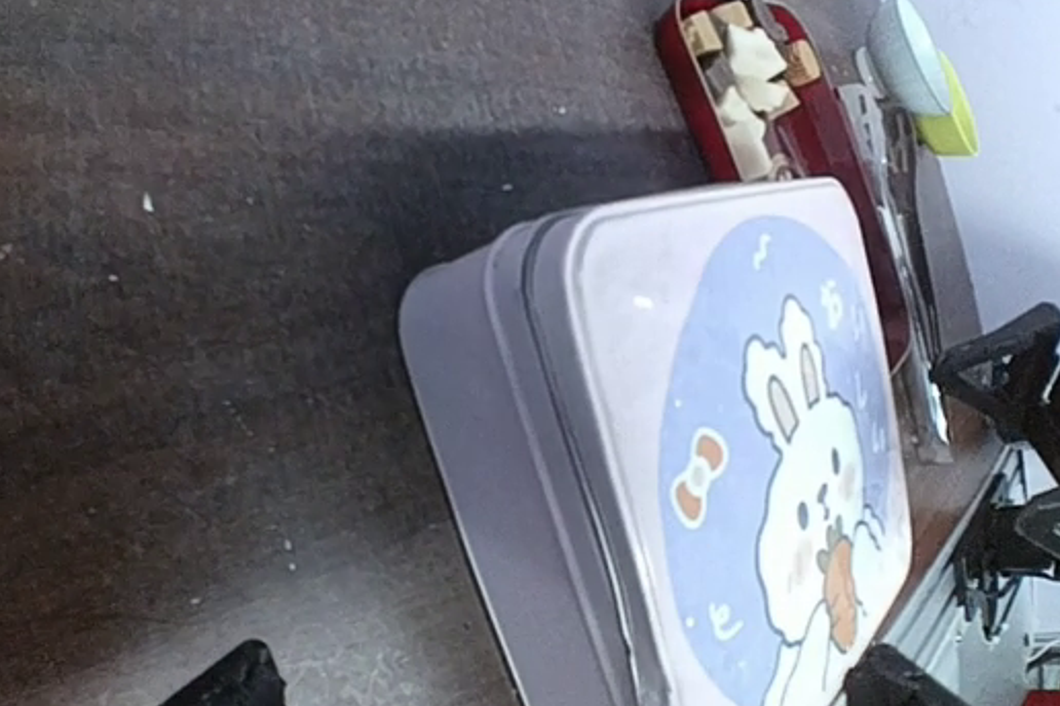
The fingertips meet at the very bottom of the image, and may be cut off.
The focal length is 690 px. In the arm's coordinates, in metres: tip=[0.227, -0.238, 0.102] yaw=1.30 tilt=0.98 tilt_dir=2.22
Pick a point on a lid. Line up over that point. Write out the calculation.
Lid: pixel (713, 349)
Spot straight below the gripper: (317, 616)
Error right in the picture ≈ 0.070 m
Error up in the picture ≈ 0.070 m
Picture right, in the arm's axes = (cos(yaw), sin(yaw)) = (cos(1.30), sin(1.30)) = (0.267, 0.964)
Picture up, in the arm's axes = (-sin(yaw), cos(yaw)) = (-0.964, 0.267)
Move = error right × picture right + error up × picture up = 0.070 × (0.267, 0.964) + 0.070 × (-0.964, 0.267) = (-0.049, 0.086) m
Target = tip + move = (0.227, -0.238) + (-0.049, 0.086) = (0.178, -0.152) m
Length of the move = √((-0.049)² + 0.086²) = 0.099 m
Lined up before the move (within 0.02 m)? 0.099 ≥ 0.02, so no
